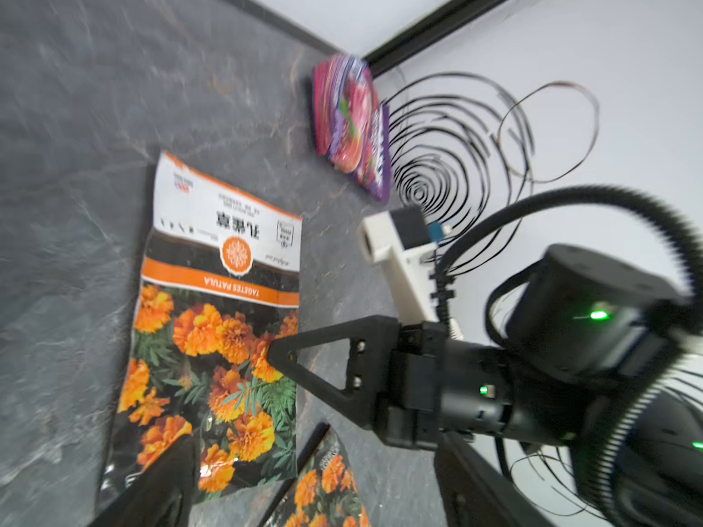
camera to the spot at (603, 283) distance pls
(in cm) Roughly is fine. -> 17 cm
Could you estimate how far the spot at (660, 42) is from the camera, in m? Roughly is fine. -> 0.42 m
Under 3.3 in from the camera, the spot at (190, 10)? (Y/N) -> N
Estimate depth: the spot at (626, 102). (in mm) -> 439 mm
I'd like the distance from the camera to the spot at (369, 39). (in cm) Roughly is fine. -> 47 cm
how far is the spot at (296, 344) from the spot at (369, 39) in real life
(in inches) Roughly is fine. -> 18 in
